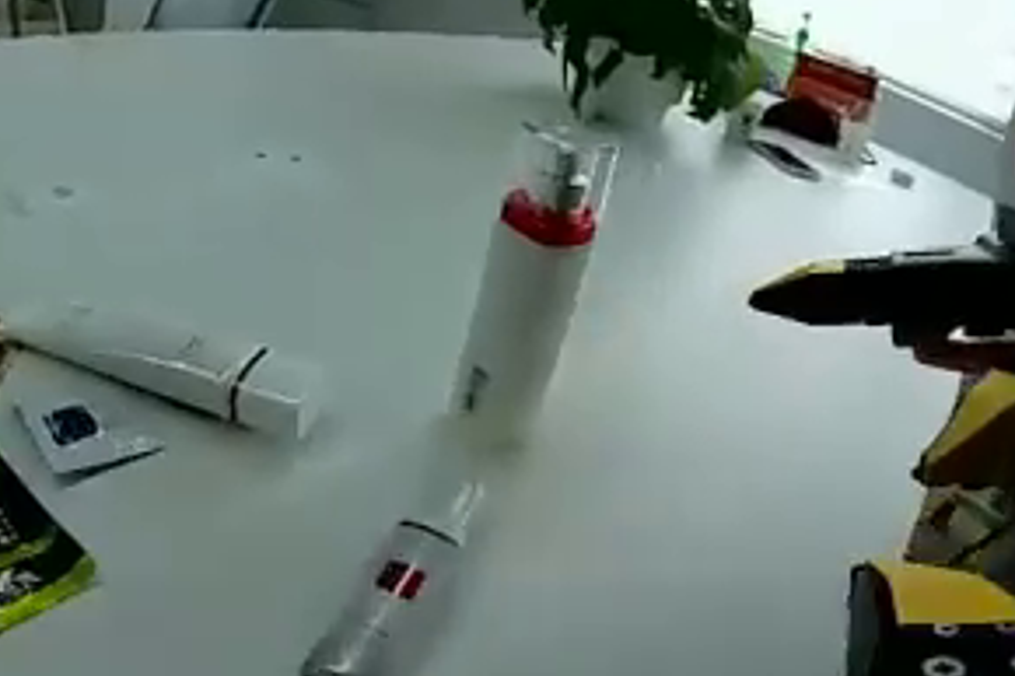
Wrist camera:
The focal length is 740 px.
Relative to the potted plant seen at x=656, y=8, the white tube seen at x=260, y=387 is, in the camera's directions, 42.5 centimeters to the left, 40.0 centimeters down and 62.8 centimeters back.
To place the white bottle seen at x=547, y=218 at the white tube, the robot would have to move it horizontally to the left in the image.
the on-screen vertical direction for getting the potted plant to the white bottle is down
